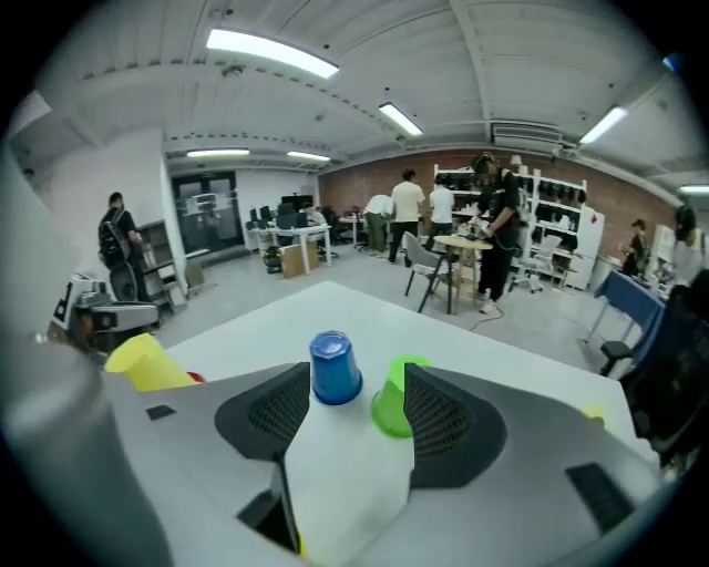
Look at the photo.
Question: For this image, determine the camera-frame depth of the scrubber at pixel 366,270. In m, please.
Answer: I can't find the scrubber in this picture.

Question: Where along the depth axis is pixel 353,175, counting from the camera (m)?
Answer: approximately 4.94 meters

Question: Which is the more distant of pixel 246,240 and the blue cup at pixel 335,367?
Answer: pixel 246,240

